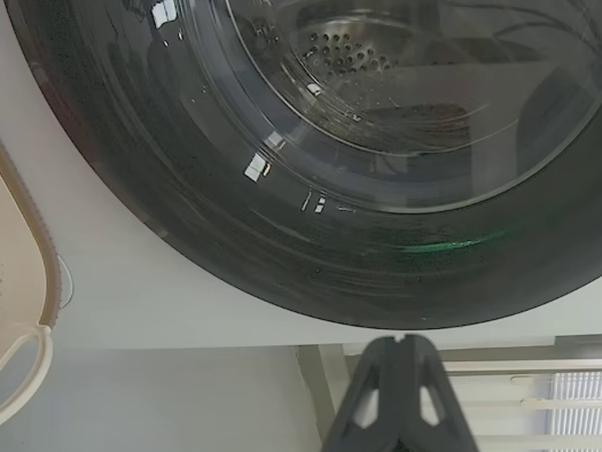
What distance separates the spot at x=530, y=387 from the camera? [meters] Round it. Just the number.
1.67

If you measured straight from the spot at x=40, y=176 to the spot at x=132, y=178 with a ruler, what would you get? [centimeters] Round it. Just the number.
11

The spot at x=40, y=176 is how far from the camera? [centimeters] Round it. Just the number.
49

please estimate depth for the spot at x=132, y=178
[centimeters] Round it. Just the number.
42

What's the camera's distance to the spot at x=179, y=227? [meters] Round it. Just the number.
0.44

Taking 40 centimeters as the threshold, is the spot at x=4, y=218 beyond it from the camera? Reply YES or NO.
YES.

